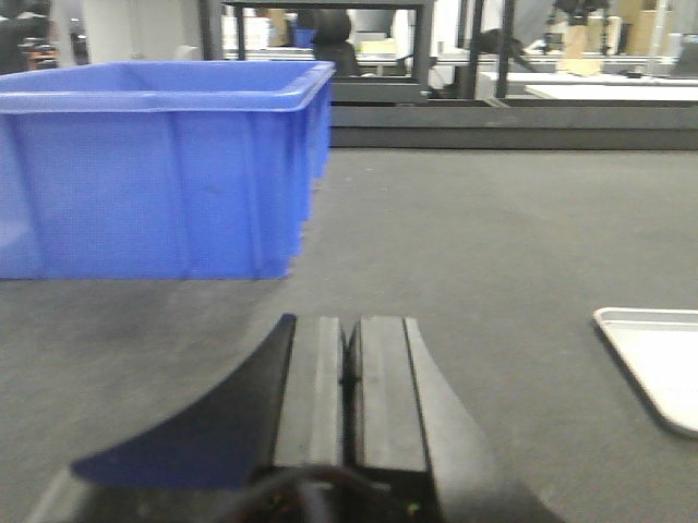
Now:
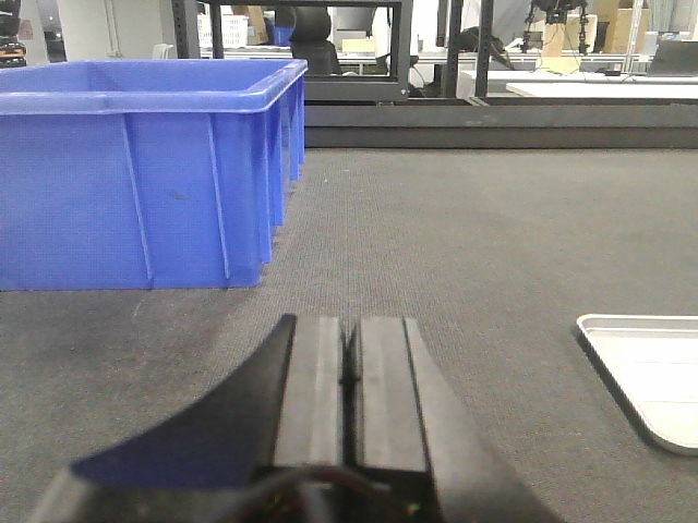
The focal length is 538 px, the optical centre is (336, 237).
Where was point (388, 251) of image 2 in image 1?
[411, 246]
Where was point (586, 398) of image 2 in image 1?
[602, 385]
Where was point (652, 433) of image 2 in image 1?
[667, 418]
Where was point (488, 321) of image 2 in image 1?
[508, 314]
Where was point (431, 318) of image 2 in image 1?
[452, 310]
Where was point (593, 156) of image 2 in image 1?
[615, 157]
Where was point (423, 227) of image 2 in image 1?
[445, 224]
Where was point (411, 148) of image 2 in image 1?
[432, 148]
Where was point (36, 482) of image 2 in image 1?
[88, 449]
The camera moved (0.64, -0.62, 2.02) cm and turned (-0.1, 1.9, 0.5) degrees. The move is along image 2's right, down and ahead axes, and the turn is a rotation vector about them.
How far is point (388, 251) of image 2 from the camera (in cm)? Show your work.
Match in image 1: (411, 246)
Lens distortion: small
Without the rotation = (411, 246) rotated by (0.1, -1.9, -0.5) degrees = (393, 244)
Disparity in y = 244 − 251 = -7 px, too small to triangulate
Depth by eye ≈ 56.2 cm
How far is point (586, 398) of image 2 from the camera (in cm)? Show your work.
Match in image 1: (602, 385)
Lens distortion: small
Without the rotation = (602, 385) rotated by (0.1, -1.9, -0.5) degrees = (581, 379)
Disparity in y = 379 − 398 = -19 px
Pixels from centre = 379 − 237 = 142 px
Depth = (focal length × move down − pixels from centre × move ahead) ÷ disparity = (538 × (-0.62) − 142 × 2.02) ÷ (-19) = (-333.56 − 286.84) ÷ (-19) = -620.4 ÷ (-19) = 32.7 cm
